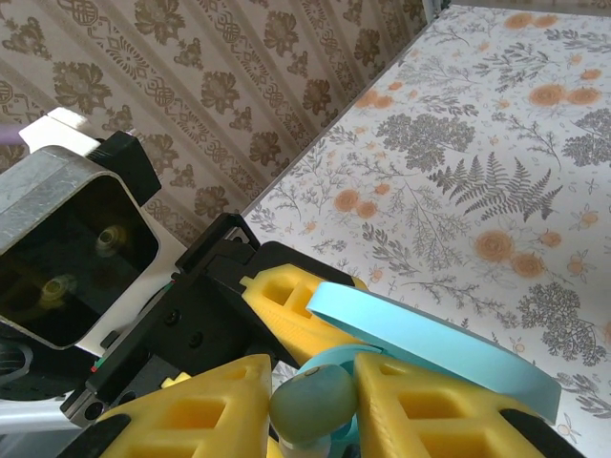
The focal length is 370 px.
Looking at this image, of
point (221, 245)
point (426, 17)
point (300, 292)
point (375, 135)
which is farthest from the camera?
point (426, 17)

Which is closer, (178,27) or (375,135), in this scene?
(178,27)

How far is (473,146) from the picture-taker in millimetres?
512

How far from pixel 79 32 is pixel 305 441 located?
55.7 centimetres

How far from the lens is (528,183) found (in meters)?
0.447

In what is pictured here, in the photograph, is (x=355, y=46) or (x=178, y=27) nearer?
(x=178, y=27)

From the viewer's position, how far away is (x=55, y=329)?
0.096 metres

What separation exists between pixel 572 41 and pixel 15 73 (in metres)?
0.739

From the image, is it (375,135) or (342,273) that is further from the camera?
(375,135)

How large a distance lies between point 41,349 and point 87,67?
415 mm

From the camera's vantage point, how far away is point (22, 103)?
461mm

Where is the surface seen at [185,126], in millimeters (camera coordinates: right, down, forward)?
(-196, -163, 594)

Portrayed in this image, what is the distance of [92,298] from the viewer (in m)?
0.103

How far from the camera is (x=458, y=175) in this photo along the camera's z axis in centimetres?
49.9

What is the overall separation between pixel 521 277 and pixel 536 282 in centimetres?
1.5

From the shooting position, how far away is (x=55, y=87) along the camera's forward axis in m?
0.472

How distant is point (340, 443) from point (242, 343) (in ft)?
0.253

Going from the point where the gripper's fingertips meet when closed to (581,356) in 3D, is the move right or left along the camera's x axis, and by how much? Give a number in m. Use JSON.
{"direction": "right", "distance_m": 0.251}

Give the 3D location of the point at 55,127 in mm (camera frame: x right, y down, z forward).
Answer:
(-82, -33, 119)

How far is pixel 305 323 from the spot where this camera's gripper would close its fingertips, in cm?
2.9

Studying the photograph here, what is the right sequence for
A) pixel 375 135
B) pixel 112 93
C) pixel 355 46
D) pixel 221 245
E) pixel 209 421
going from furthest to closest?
1. pixel 355 46
2. pixel 375 135
3. pixel 112 93
4. pixel 221 245
5. pixel 209 421

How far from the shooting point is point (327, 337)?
0.119m

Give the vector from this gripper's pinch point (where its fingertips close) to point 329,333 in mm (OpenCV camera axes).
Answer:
(6, -2, 26)

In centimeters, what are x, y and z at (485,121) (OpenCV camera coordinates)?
(25.0, -15.1, 52.3)

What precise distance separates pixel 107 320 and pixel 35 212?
62mm

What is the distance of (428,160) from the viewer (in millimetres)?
535

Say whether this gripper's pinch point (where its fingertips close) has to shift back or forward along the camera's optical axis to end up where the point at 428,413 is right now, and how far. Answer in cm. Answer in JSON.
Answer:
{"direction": "back", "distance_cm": 2.1}
